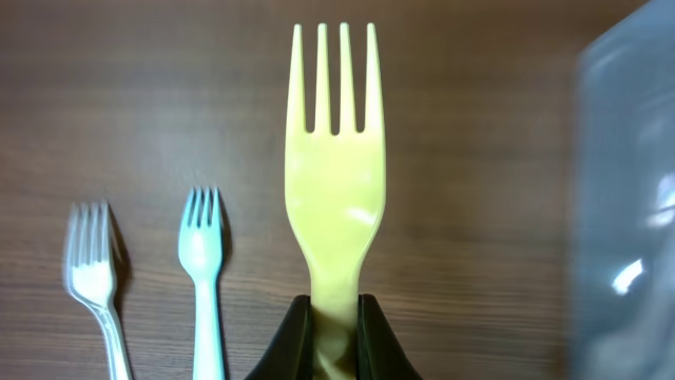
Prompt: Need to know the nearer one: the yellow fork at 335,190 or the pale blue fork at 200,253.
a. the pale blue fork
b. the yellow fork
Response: b

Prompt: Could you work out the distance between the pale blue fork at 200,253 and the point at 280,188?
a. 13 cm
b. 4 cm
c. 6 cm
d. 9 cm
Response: c

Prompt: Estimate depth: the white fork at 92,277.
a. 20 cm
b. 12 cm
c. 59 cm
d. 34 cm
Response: a

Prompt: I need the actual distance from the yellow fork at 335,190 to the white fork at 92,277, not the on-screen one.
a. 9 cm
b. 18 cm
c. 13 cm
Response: b

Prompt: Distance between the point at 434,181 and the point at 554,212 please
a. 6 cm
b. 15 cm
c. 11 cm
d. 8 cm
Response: d

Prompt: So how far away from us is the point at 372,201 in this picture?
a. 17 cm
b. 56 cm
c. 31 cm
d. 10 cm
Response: d

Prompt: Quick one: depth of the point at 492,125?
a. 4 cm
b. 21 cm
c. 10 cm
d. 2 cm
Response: b

